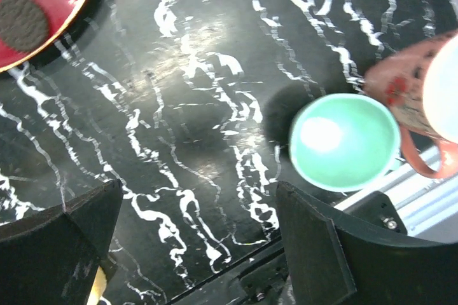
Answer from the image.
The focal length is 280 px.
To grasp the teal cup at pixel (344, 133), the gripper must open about 9.6 cm.
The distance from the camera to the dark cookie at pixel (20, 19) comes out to 25.2 cm.
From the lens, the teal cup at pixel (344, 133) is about 28.7 cm away.
